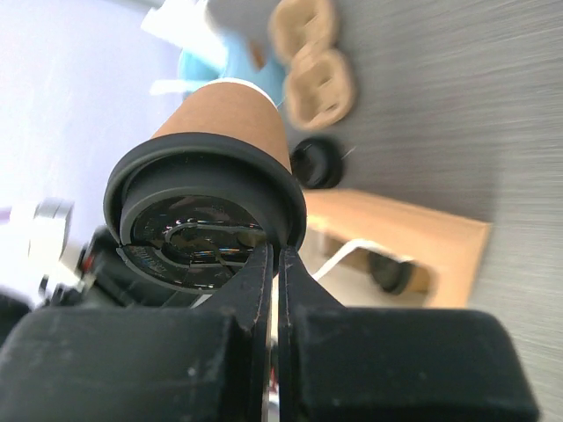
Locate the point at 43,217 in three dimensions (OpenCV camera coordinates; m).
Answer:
(-0.202, 0.006, 0.287)

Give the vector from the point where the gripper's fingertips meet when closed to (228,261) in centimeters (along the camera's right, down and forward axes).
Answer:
(-2.2, 0.5, 0.6)

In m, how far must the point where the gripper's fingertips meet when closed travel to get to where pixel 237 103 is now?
0.071

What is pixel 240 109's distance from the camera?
154mm

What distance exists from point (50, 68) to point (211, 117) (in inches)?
27.09

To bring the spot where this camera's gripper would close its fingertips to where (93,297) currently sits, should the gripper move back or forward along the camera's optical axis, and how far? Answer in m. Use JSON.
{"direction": "forward", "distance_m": 0.158}

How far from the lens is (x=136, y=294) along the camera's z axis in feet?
1.055

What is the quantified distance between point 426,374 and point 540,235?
482 millimetres

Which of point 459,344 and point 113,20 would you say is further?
point 113,20

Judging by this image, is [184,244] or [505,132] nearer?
[184,244]

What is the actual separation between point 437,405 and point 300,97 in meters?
0.558

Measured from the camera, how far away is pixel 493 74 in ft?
1.392

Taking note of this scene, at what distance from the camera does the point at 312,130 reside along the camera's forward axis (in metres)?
0.591

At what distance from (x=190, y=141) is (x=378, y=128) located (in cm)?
45.0

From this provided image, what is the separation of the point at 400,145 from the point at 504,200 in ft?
0.505

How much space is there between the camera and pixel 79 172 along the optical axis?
697 mm

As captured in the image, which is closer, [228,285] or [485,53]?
[228,285]

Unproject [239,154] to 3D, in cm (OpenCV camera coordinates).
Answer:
(-1.5, -2.0, 12.3)

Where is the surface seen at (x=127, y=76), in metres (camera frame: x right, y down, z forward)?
(-0.345, -0.299, 0.758)

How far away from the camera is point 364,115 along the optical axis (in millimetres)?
533

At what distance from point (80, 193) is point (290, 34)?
0.518 meters

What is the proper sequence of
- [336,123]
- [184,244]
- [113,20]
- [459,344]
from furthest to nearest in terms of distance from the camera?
[113,20] > [336,123] > [184,244] > [459,344]

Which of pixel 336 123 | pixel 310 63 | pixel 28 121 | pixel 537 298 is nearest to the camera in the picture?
pixel 537 298

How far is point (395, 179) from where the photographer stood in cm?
51.3

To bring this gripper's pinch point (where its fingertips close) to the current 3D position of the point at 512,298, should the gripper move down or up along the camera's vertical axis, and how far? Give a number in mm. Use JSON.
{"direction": "down", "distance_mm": 94}

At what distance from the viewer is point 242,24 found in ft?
2.200

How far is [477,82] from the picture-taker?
436 mm
